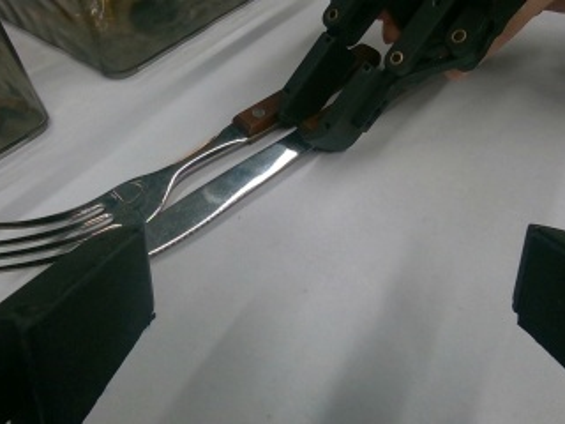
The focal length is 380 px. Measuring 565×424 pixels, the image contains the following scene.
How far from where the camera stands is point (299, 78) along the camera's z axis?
170 millimetres

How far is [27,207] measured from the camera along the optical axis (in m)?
0.149

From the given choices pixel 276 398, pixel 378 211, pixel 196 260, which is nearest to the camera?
pixel 276 398

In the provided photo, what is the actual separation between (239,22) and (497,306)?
0.212 metres

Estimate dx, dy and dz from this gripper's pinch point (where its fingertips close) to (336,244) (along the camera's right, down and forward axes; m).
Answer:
(0.007, 0.005, 0.037)

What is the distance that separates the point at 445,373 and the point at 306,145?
0.106 m

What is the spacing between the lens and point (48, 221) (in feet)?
0.477

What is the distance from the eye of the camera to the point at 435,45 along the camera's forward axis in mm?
141

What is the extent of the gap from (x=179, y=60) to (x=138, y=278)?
0.538 ft

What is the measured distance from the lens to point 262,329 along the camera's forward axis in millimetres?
128

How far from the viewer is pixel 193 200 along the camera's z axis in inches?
6.14

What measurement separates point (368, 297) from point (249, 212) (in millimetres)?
57

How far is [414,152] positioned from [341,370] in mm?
111

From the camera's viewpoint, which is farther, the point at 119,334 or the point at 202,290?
the point at 202,290

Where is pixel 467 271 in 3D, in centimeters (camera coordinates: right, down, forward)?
(7.3, 2.3, 14.8)

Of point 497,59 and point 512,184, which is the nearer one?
point 512,184

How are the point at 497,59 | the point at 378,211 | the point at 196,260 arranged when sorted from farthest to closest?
1. the point at 497,59
2. the point at 378,211
3. the point at 196,260

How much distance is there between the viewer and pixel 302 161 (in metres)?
0.175

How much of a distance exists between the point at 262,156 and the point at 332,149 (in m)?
0.032

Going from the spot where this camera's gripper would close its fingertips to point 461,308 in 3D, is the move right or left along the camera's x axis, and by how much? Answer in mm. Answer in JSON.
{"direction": "right", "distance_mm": 52}

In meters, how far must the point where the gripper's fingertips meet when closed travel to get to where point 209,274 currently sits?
0.050

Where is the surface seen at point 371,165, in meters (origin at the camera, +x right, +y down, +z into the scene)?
(0.042, -0.022, 0.177)

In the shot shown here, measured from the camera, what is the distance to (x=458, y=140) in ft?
0.634

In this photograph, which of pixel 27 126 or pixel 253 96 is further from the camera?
pixel 253 96

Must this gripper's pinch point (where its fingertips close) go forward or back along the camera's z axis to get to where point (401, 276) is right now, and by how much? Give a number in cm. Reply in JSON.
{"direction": "forward", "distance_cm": 3.1}

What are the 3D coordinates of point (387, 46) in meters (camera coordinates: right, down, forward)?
(0.066, -0.103, 0.237)

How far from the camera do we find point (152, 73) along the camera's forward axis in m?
0.202
